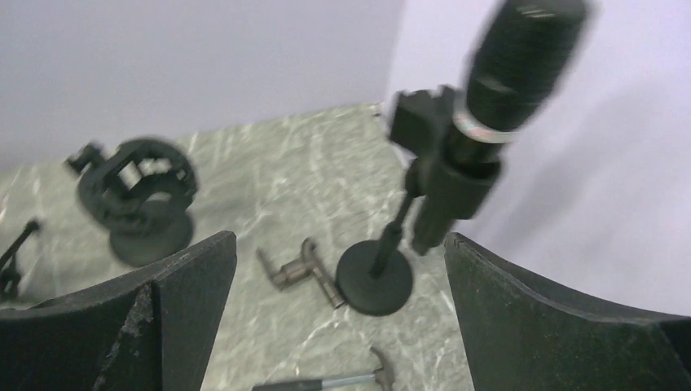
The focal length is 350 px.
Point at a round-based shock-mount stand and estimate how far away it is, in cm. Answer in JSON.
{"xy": [140, 211], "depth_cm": 36.9}
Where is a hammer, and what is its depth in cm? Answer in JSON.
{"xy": [382, 375], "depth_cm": 42.1}
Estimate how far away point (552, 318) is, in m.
0.067
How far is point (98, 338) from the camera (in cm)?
7.0
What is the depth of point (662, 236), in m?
0.288
